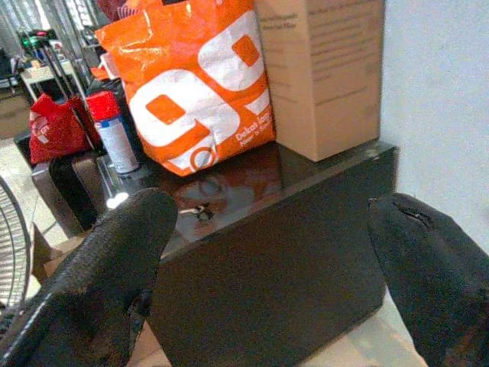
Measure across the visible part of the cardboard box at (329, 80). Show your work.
True span ≈ 20.9 cm
Opposite edges: (269, 80), (380, 80)
Span in pixels = 380 - 269 = 111 px
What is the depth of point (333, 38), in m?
0.503
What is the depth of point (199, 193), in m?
0.573
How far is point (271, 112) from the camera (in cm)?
65.0
